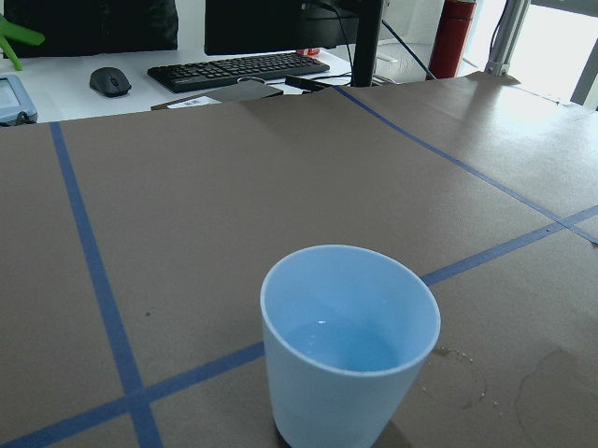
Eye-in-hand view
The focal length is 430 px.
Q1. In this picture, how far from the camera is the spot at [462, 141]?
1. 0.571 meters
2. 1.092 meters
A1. 1. 0.571 meters

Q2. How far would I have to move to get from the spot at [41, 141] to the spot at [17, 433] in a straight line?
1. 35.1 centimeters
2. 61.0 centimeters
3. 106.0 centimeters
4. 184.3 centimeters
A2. 1. 35.1 centimeters

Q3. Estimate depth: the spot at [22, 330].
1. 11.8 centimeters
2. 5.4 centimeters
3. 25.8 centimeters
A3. 3. 25.8 centimeters

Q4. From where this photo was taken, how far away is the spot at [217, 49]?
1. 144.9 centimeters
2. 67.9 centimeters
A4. 2. 67.9 centimeters

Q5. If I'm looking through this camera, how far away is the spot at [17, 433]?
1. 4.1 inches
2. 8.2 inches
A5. 2. 8.2 inches

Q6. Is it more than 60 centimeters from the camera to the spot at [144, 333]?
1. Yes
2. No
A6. 2. No

